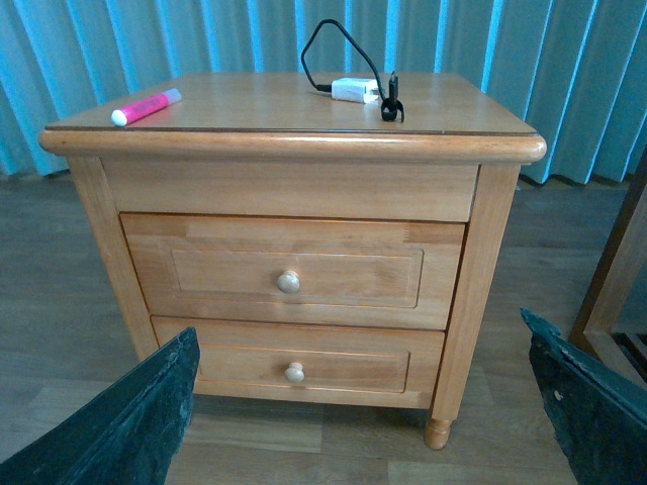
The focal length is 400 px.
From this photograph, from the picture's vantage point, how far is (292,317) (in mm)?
491

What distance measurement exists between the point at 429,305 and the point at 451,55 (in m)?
1.086

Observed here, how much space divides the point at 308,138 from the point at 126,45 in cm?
132.4

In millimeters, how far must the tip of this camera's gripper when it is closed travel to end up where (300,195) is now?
316

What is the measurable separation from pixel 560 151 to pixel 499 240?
123.6cm

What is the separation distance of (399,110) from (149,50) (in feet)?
4.156

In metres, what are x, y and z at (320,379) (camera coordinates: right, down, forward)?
(-0.004, 0.179, 0.546)

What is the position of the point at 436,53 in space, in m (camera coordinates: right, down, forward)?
(0.354, -0.614, 1.261)

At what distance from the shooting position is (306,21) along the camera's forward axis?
1.278m

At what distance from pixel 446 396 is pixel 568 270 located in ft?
2.201

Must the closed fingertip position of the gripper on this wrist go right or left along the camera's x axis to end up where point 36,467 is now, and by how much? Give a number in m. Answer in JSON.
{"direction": "left", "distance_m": 0.051}

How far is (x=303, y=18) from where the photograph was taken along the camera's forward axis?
1.276m

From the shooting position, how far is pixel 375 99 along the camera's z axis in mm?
472

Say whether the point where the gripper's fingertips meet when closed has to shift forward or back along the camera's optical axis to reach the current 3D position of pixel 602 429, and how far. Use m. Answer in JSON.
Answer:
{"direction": "back", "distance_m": 0.025}

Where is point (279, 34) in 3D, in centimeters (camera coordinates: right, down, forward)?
(-14.6, -69.7, 130.8)

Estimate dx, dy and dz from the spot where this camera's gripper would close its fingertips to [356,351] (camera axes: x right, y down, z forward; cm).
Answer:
(3.3, 10.9, 41.0)

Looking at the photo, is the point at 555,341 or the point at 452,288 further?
the point at 452,288

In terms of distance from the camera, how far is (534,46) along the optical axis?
1.191 meters

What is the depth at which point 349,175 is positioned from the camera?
1.281 feet

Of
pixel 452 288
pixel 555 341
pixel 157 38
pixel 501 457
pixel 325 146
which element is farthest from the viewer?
pixel 157 38

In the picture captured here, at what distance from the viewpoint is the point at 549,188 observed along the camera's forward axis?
145.0 centimetres

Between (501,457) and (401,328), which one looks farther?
(501,457)

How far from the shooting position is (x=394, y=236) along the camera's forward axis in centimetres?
41.9

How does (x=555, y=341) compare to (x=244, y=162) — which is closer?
(x=555, y=341)

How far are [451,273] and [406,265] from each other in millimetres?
50

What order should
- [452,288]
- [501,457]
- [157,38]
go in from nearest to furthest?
[452,288], [501,457], [157,38]

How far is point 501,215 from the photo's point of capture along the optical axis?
1.314ft
